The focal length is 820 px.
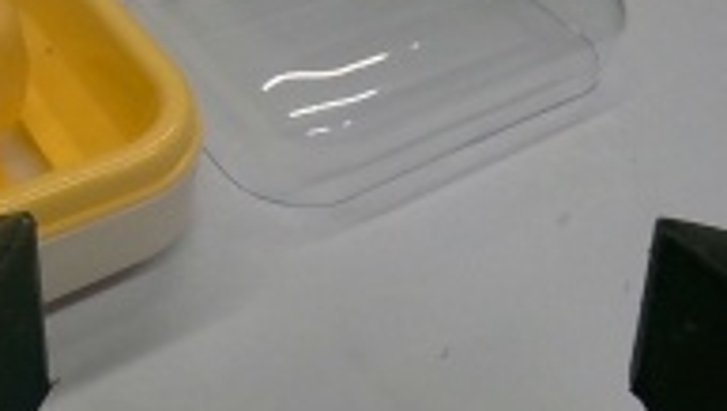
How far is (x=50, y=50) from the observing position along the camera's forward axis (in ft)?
0.608

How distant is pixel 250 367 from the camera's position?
16.1 cm

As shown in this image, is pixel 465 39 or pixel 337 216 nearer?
pixel 337 216

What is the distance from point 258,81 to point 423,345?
87 millimetres

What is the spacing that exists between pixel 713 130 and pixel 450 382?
126 millimetres

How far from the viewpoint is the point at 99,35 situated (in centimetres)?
17.1

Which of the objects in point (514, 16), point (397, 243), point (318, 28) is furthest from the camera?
point (514, 16)

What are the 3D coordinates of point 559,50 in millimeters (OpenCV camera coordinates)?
(58, -47, 258)

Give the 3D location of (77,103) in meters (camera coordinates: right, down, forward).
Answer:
(-0.065, -0.023, 0.178)

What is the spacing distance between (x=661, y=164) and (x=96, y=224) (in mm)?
157

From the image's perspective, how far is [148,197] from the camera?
5.81 inches

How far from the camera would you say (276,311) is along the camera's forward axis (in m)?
0.172

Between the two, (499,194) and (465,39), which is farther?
(465,39)

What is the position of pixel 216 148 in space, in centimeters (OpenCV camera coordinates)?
(-3.6, -1.4, 19.8)

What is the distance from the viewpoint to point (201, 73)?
0.707ft

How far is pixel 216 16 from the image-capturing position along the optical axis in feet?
0.767

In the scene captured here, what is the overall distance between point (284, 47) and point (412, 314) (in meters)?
0.092

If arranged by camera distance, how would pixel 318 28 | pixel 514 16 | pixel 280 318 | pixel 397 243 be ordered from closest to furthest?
pixel 280 318 < pixel 397 243 < pixel 318 28 < pixel 514 16

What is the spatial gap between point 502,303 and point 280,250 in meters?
0.051

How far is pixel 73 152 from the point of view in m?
0.175

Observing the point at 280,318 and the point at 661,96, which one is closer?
the point at 280,318

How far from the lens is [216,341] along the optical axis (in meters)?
0.163

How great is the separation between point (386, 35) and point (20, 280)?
17.8cm
